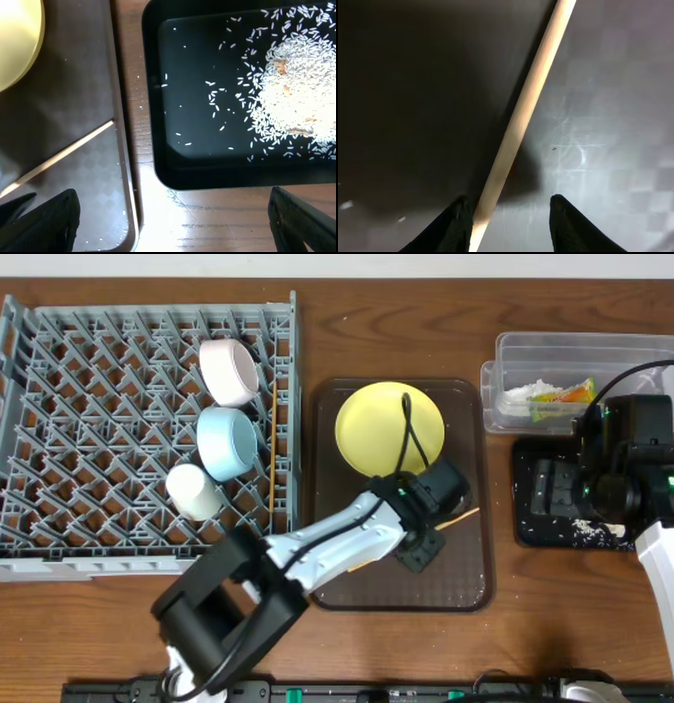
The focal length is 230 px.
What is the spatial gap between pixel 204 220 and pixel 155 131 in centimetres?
12.3

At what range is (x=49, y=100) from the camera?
0.265 meters

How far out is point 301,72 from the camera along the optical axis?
238mm

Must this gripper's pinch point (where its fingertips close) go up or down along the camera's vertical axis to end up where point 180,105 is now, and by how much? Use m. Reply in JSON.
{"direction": "up", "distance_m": 0.057}

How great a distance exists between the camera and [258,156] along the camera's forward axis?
0.835ft

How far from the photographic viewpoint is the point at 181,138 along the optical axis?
0.259 meters

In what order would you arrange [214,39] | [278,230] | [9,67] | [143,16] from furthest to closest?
[9,67]
[214,39]
[143,16]
[278,230]

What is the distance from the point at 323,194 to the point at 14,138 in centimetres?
36.9

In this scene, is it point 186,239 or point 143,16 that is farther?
point 186,239

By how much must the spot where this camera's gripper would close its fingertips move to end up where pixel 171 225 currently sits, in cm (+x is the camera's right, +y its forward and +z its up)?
(0.3, 17.9, -8.5)

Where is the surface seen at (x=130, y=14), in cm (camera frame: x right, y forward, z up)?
(-4.1, 24.9, 12.3)

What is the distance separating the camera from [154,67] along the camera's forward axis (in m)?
0.247

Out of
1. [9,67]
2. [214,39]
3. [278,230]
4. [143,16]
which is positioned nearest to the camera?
[278,230]

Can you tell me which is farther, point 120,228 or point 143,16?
point 120,228

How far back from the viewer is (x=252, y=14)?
0.776 feet

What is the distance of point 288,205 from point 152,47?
20.8 cm

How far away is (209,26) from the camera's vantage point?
242 mm

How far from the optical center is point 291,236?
0.078m

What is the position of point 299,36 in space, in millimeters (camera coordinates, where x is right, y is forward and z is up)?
(138, 235, 94)

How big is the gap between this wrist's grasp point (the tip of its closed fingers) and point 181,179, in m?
0.157

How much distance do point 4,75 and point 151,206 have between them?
0.758 ft

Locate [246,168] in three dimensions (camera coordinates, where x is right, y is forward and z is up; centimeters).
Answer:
(8.9, 25.7, -4.8)

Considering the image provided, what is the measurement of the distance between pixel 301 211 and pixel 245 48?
20.5 cm

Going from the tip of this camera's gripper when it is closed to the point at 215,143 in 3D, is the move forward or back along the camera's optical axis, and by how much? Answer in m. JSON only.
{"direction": "forward", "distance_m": 0.162}

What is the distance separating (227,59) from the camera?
9.61 inches

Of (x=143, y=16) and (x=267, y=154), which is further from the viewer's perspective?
(x=267, y=154)

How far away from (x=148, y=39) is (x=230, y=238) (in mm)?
248
